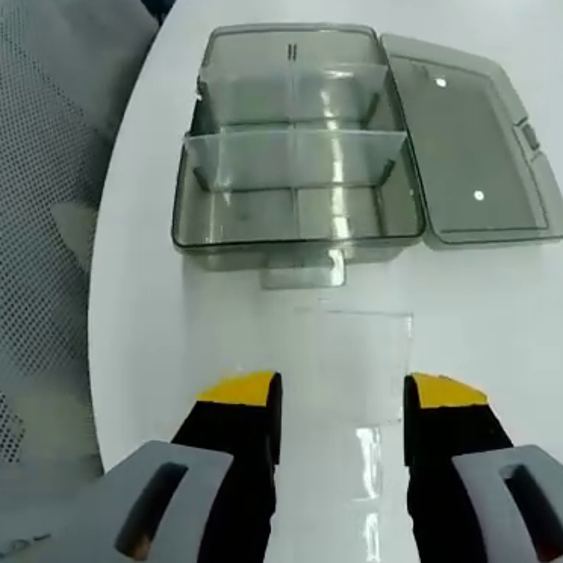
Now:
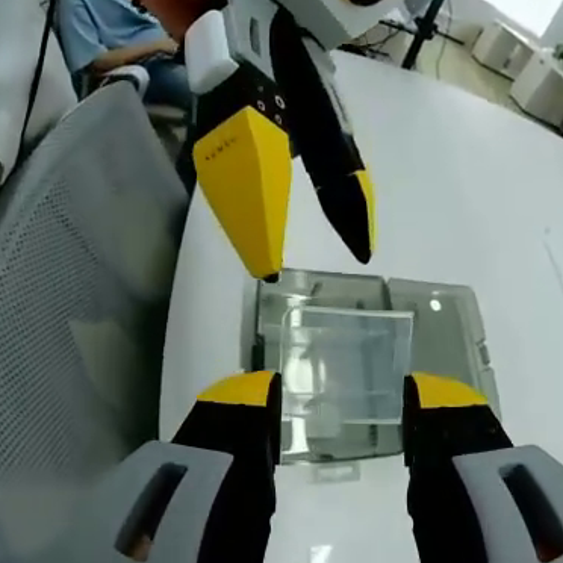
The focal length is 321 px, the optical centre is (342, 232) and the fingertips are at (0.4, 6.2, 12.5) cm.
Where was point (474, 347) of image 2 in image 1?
[514, 128]
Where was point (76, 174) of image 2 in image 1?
[31, 5]
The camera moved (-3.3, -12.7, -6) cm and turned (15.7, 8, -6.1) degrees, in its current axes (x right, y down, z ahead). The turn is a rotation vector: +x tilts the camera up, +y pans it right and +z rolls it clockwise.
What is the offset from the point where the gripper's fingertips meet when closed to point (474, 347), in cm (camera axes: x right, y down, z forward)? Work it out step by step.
Same point in image 1: (514, 128)
Lens distortion: too large to triangulate
Estimated depth ≈ 30.4 cm
Right of the camera ≈ 13.9 cm
Down from the camera ≈ 12.2 cm
From the fingertips = (right, down, depth) − fingertips = (13.9, 12.2, 30.4) − (0.4, 6.2, 12.5) = (13.5, 6.0, 17.9) cm
Is that point where the fingertips would close? no
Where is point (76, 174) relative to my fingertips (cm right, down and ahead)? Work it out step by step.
Same point in image 1: (31, 5)
Lens distortion: too large to triangulate
Estimated depth ≈ 17.9 cm
Right of the camera ≈ -20.3 cm
Down from the camera ≈ -4.4 cm
From the fingertips = (right, down, depth) − fingertips = (-20.3, -4.4, 17.9) − (0.4, 6.2, 12.5) = (-20.7, -10.6, 5.4) cm
Is that point where the fingertips would close? no
